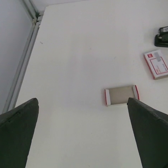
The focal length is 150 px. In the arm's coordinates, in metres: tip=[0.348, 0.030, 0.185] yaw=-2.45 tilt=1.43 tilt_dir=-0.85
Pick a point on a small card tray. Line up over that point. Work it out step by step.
Small card tray: at (121, 95)
Where the gripper would land: (102, 138)
Offset right in the image ≈ 0.049 m
Offset up in the image ≈ 0.086 m
Image right, in the arm's axes = (cos(yaw), sin(yaw)) = (cos(-2.45), sin(-2.45)) = (-0.770, -0.638)
Image up, in the arm's axes = (-sin(yaw), cos(yaw)) = (0.638, -0.770)
Move = offset right * image right + offset up * image up = 0.049 * (-0.770, -0.638) + 0.086 * (0.638, -0.770) = (0.017, -0.097) m
Goal = tip + move = (0.348, 0.030) + (0.017, -0.097) = (0.365, -0.067) m
Length of the move = sqrt(0.017^2 + (-0.097)^2) = 0.098 m
Lined up before moving (within 0.02 m)? 0.098 >= 0.02, so no
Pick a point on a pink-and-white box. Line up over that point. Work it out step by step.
Pink-and-white box: at (157, 64)
Where the gripper would land: (102, 138)
Offset right in the image ≈ 0.135 m
Offset up in the image ≈ 0.148 m
Image right, in the arm's axes = (cos(yaw), sin(yaw)) = (cos(-2.45), sin(-2.45)) = (-0.770, -0.638)
Image up, in the arm's axes = (-sin(yaw), cos(yaw)) = (0.638, -0.770)
Move = offset right * image right + offset up * image up = 0.135 * (-0.770, -0.638) + 0.148 * (0.638, -0.770) = (-0.010, -0.200) m
Goal = tip + move = (0.348, 0.030) + (-0.010, -0.200) = (0.338, -0.170) m
Length of the move = sqrt((-0.010)^2 + (-0.200)^2) = 0.200 m
Lined up before moving (within 0.02 m)? 0.200 >= 0.02, so no
